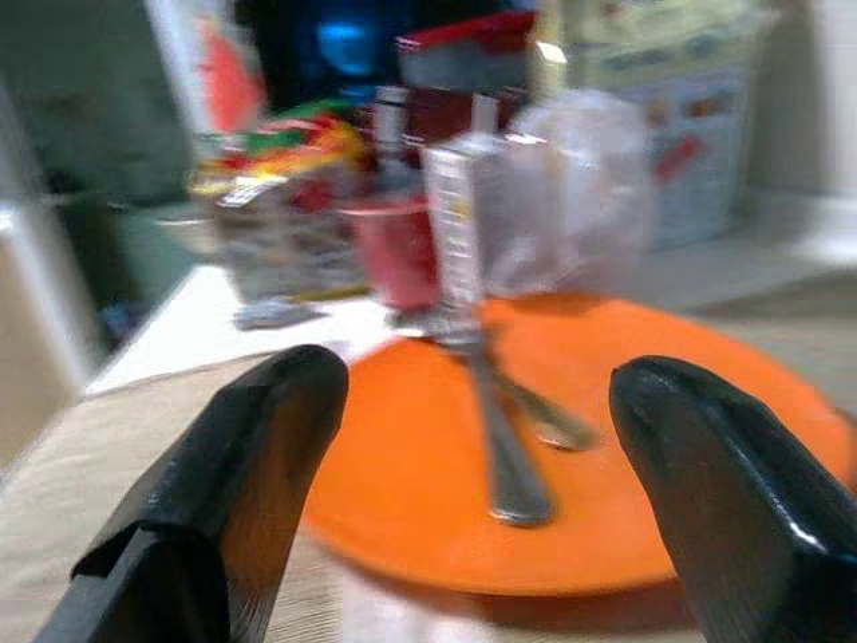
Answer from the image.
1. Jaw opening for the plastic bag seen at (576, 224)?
0.094 m.
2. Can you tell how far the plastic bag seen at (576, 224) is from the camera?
0.326 m.
